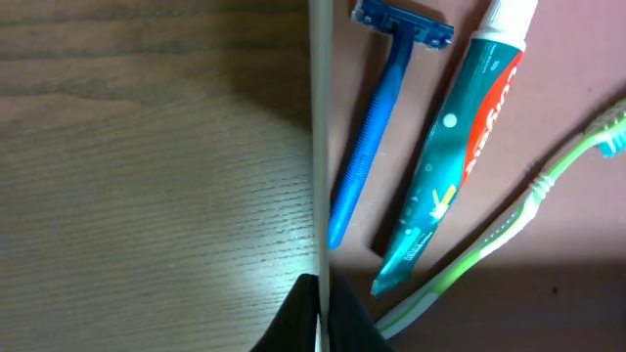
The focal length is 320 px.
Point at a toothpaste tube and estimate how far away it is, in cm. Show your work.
Position in the image: (462, 127)
Opposite edges: (427, 135), (478, 158)
Apparent size = sqrt((478 - 427)^2 + (158 - 135)^2) = 56 px
True size: about 2.5 cm
Distance = focal length * true size / apparent size = 320 * 2.5 / 56 = 14.3 cm
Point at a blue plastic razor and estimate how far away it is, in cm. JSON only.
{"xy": [407, 25], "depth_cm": 13.4}
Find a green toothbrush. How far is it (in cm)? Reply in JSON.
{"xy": [603, 136], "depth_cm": 15.3}
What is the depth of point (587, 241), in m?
0.177
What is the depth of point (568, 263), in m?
0.181
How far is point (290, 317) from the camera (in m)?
0.066
